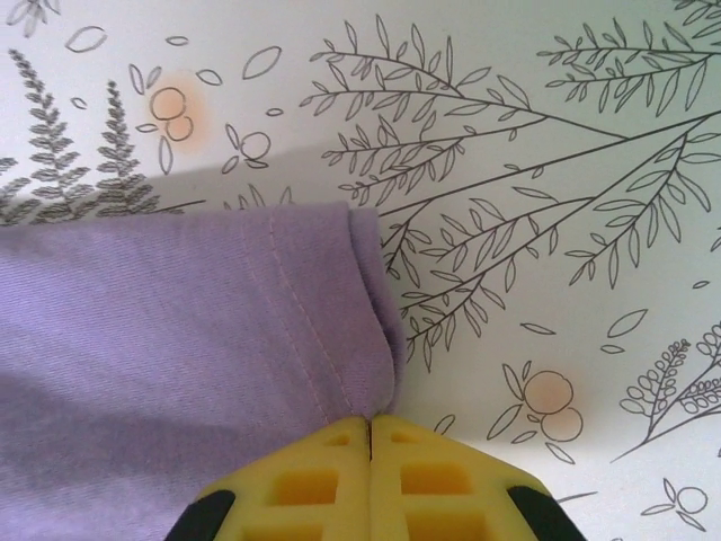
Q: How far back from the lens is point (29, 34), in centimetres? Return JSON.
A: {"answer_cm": 11}
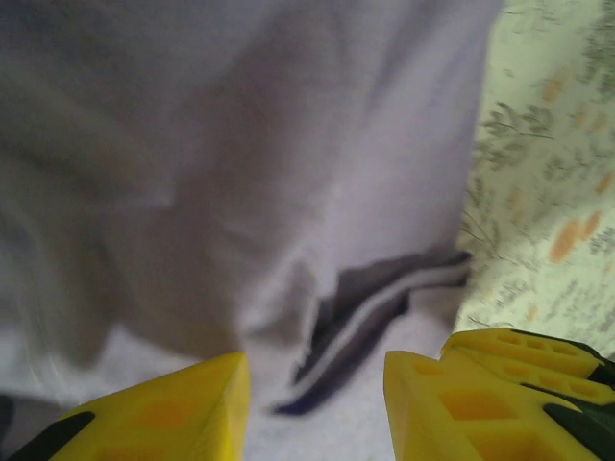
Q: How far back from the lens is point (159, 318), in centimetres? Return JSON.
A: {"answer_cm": 11}
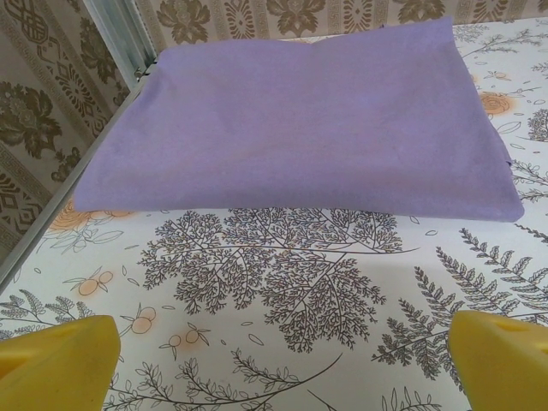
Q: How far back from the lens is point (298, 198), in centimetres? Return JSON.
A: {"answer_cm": 20}
